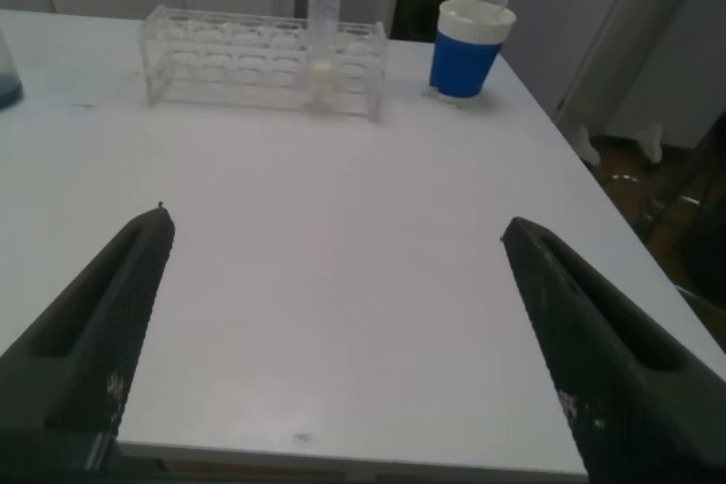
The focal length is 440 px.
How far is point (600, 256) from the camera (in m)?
0.326
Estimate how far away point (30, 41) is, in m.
0.554
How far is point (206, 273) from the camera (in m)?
0.292
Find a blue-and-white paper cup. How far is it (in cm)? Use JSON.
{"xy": [476, 22], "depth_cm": 42.4}
